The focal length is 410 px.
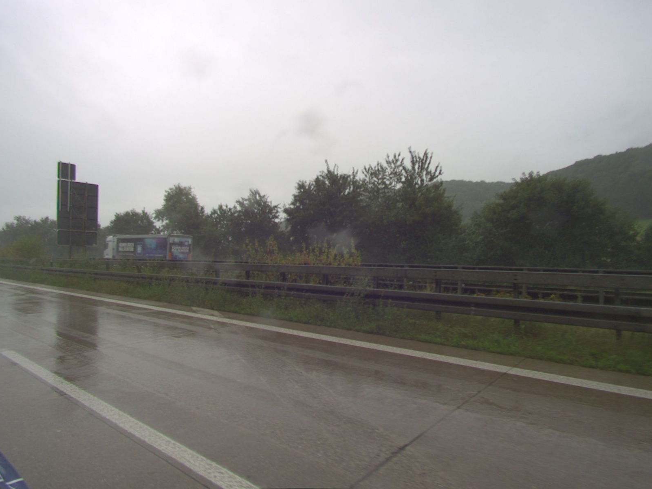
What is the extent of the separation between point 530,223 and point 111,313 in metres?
26.6

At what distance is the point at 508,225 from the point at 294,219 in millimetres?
18185

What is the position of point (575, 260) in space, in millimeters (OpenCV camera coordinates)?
(16235, 1011, 27493)

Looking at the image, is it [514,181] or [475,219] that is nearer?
[514,181]

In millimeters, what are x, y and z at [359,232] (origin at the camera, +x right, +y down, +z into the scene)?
(2959, -1099, 36692)

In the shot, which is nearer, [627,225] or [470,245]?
[627,225]

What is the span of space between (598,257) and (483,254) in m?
6.84

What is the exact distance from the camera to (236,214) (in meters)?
47.5

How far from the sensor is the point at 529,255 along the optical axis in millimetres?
28829

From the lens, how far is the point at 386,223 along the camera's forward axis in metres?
33.9

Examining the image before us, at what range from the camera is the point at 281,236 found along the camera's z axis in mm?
45027

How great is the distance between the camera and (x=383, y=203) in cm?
3882

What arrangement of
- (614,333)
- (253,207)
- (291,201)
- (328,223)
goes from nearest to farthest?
(614,333) → (328,223) → (291,201) → (253,207)

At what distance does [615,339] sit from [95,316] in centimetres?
1677

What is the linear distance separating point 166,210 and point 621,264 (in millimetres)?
53969

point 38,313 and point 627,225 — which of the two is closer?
point 38,313

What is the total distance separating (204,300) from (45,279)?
1248 centimetres

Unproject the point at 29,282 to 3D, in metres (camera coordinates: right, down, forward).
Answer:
(-14.93, 1.84, 19.71)

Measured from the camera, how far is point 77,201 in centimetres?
2085

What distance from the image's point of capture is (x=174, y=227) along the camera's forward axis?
2251 inches

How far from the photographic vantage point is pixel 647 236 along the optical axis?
25925 millimetres

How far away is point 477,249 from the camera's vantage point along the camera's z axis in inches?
1311

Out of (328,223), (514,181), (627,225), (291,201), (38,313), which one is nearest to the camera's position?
(38,313)
